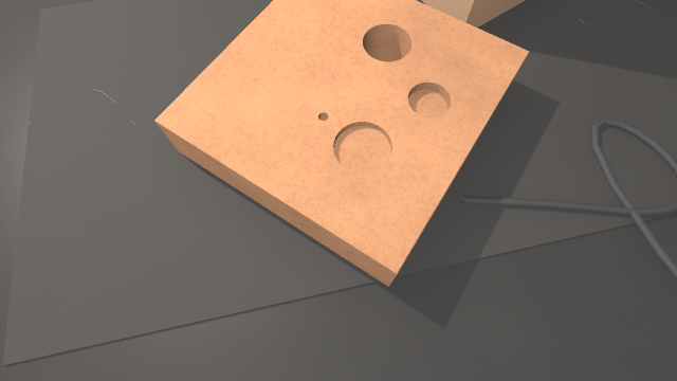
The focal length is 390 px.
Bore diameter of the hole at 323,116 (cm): 0.7 cm
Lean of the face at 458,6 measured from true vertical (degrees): 0 deg
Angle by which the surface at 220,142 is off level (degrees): 0 deg
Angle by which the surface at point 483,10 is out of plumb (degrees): 0 deg
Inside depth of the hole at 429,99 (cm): 0.8 cm
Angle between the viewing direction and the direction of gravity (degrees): 23 deg
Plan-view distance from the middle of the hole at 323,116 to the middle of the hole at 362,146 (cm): 3.4 cm
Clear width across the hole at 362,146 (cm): 3.7 cm
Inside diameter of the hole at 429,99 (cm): 2.9 cm
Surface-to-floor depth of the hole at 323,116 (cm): 0.5 cm
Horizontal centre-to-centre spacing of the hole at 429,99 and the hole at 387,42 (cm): 5.6 cm
